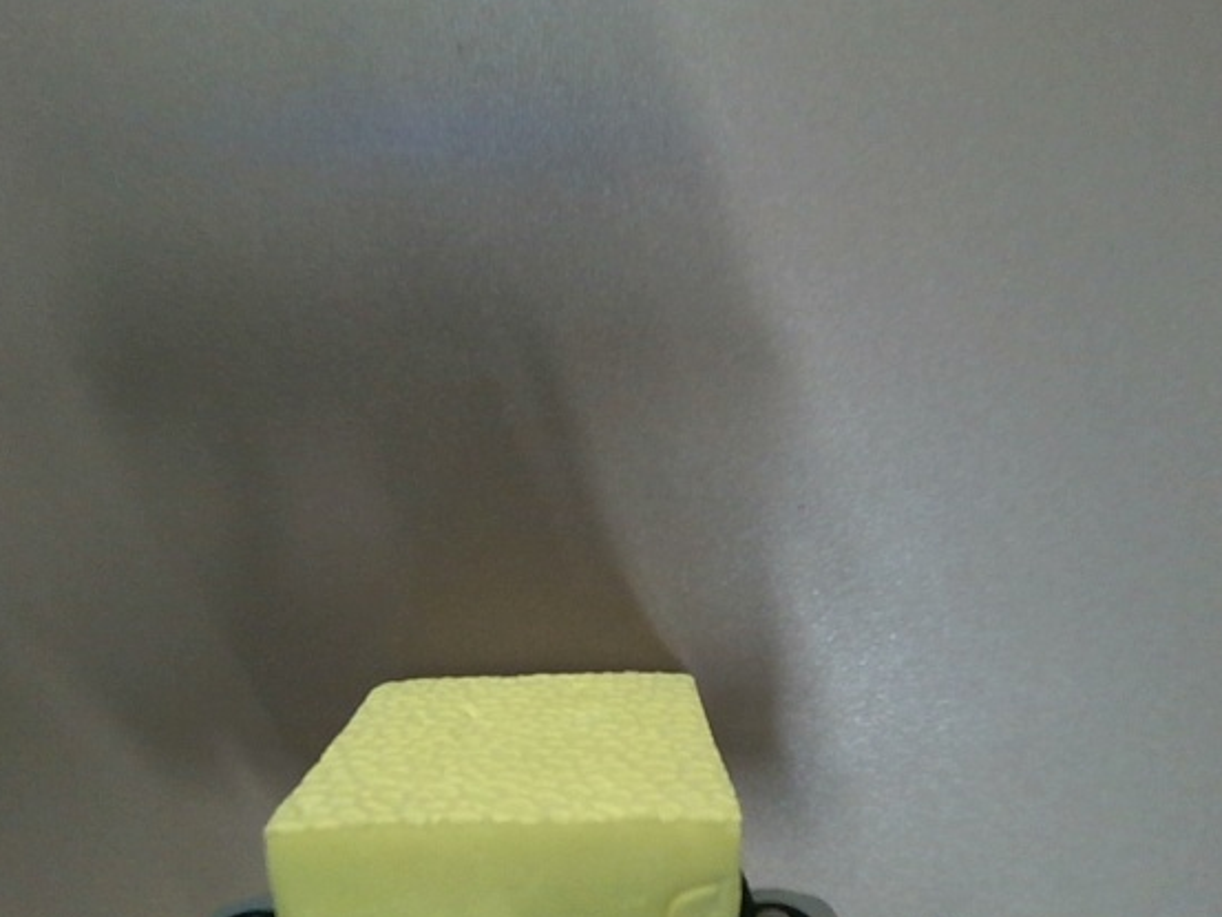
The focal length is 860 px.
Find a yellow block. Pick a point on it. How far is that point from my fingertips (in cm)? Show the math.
Where the fingertips would meet: pixel (534, 838), depth: about 16.4 cm
Yellow block: pixel (504, 860), depth: about 10.5 cm
Ahead = object depth - fingertip depth = 10.5 - 16.4 = -5.9 cm
Right of the fingertips: about 0.0 cm
Down from the fingertips: about -1.9 cm
Straight-line distance = sqrt(ahead^2 + right^2 + down^2) = sqrt((-5.9)^2 + 0.0^2 + (-1.9)^2) = 6.2 cm
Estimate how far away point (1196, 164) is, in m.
0.147
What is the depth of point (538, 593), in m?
0.162
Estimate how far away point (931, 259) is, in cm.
15.2
